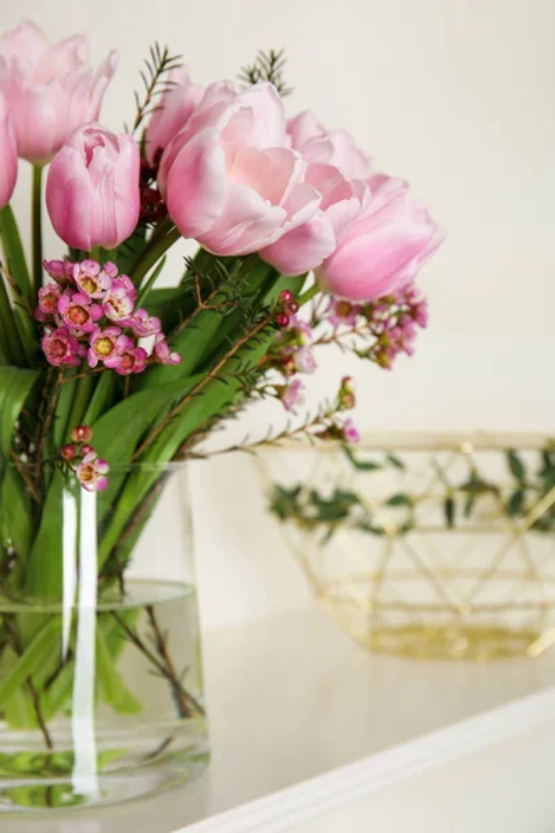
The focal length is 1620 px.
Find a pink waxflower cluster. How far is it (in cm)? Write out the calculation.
Pixel: (97, 320)
Endpoints: (47, 285), (172, 364)
Span in the image = sqrt((172 - 47)^2 + (364 - 285)^2) = 148 px
True span ≈ 5.5 cm
Depth = focal length * true span / span in the image = 1620 * 5.5 / 148 = 60.2 cm
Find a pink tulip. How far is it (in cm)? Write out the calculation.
Pixel: (236, 172)
Endpoints: (231, 85), (240, 254)
Span in the image = sqrt((240 - 231)^2 + (254 - 85)^2) = 169 px
True span ≈ 6.5 cm
Depth = focal length * true span / span in the image = 1620 * 6.5 / 169 = 62.3 cm
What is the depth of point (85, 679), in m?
0.65
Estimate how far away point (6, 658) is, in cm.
65.4
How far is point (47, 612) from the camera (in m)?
0.65
